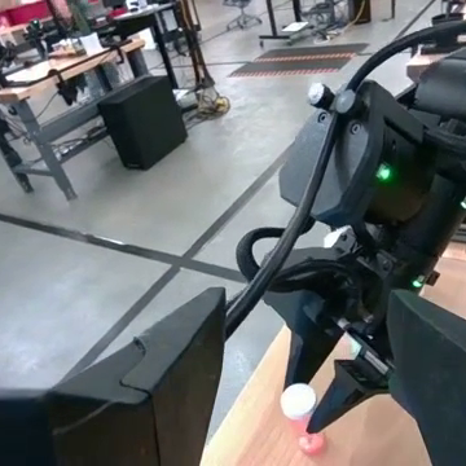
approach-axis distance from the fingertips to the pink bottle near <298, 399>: 15.3 cm
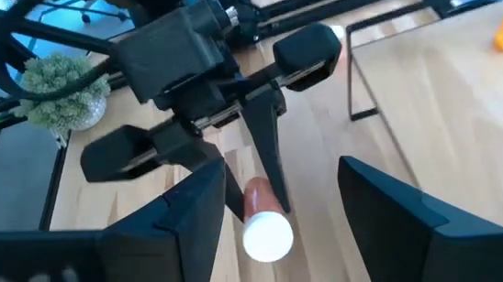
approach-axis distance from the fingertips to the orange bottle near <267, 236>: 2.5 cm
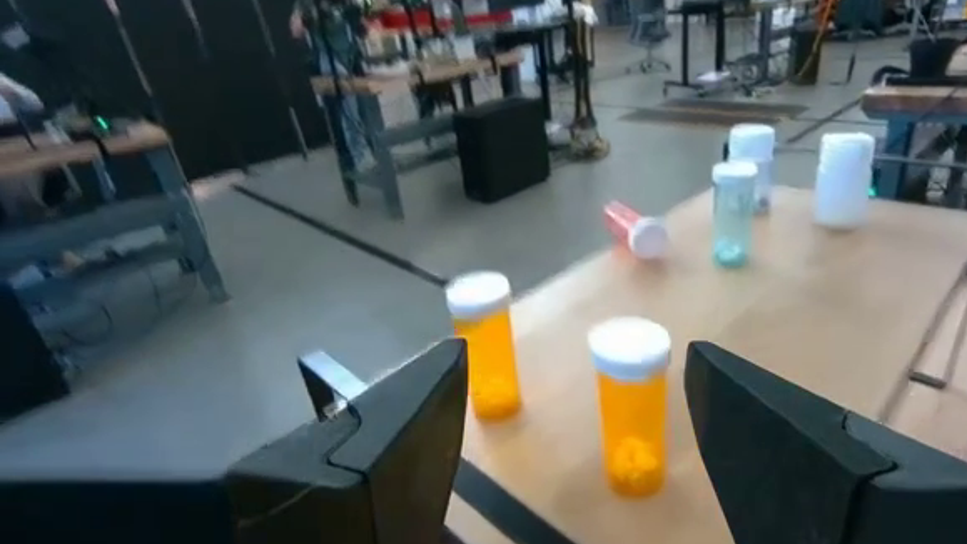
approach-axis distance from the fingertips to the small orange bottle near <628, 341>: 6.2 cm
